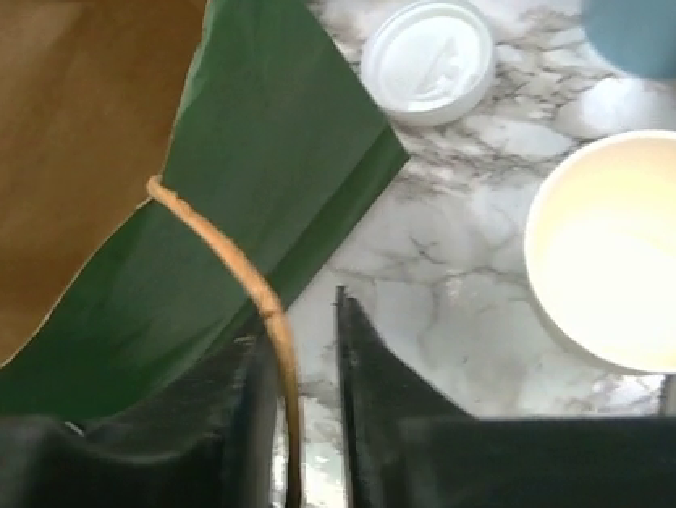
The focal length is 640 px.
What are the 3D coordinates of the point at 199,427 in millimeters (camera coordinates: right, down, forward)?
(-17, 21, 77)

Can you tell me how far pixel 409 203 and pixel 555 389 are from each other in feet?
0.49

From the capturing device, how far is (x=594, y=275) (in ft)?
0.78

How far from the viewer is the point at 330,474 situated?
16.13 inches

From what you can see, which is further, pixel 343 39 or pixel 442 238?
pixel 343 39

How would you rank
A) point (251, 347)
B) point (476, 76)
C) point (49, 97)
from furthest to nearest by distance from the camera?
1. point (476, 76)
2. point (49, 97)
3. point (251, 347)

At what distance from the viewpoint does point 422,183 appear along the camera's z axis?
0.44 metres

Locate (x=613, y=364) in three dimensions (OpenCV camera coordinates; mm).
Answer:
(95, 38, 221)

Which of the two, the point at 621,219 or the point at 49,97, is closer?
the point at 621,219

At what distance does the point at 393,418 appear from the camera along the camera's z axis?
0.08 m

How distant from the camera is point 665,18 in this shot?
0.36 m

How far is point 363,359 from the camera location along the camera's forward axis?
0.339ft

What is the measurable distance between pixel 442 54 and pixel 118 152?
0.24m

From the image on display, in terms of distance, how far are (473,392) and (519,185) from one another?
0.14 m

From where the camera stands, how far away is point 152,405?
87 millimetres

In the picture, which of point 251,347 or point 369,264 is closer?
point 251,347

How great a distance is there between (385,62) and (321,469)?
27.8cm

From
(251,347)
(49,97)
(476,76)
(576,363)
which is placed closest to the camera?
(251,347)

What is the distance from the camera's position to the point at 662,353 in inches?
8.76

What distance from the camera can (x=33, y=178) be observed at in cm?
27.7

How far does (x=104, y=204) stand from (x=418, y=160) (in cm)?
22.5

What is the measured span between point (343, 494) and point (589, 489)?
1.306 ft

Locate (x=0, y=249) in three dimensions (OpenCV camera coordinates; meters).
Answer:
(-0.149, -0.002, 0.278)
